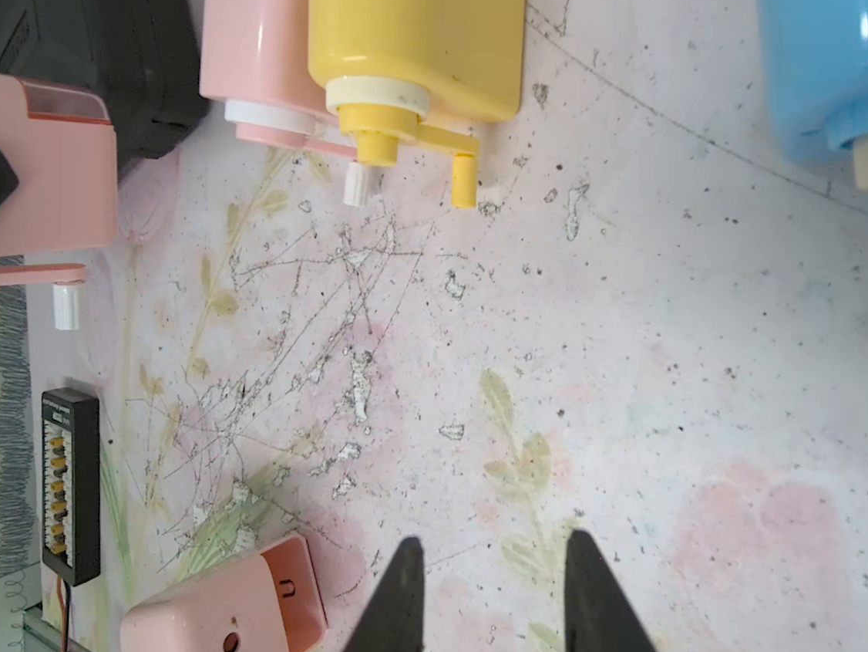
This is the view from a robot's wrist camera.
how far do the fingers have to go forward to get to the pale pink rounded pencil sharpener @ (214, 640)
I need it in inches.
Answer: 3.0
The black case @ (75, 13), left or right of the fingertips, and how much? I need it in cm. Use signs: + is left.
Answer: 24.4
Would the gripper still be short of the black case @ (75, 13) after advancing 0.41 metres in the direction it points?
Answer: no
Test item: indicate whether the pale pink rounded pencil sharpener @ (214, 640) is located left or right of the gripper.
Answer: left
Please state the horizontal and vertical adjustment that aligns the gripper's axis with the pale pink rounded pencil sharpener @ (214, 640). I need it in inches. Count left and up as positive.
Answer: 4.9, -6.1
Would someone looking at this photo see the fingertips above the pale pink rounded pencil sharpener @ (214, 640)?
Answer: yes
